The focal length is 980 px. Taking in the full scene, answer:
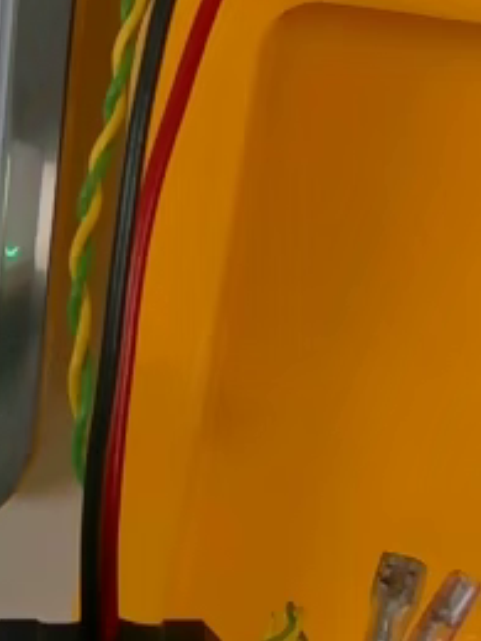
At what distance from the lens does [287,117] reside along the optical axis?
0.200 meters

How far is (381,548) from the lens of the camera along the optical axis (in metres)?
0.249

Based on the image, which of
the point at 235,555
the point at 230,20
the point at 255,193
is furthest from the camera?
the point at 235,555

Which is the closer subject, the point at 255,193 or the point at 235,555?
the point at 255,193

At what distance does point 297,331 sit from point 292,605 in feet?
0.253

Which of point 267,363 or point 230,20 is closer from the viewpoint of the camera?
point 230,20

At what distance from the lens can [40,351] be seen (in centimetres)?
19.7

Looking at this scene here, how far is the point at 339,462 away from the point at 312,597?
0.041m

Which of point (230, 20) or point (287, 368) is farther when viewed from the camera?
point (287, 368)

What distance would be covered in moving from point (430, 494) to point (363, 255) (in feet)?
0.205

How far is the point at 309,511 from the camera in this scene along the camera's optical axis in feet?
0.808

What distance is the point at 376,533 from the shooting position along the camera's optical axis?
24.7cm

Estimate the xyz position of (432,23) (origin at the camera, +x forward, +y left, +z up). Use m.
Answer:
(0.189, -0.037, 0.058)

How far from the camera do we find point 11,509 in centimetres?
25.5

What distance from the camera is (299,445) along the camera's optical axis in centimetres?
23.8

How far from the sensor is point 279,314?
0.728 ft

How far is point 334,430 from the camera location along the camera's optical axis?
0.235 m

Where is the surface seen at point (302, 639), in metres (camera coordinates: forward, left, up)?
(0.263, -0.014, -0.079)

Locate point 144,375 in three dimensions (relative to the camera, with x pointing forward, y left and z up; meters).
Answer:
(0.154, 0.015, -0.008)

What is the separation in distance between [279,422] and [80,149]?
0.080 metres

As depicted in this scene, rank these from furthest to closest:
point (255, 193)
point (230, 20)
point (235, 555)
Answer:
point (235, 555) > point (255, 193) > point (230, 20)

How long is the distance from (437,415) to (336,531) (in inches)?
1.58
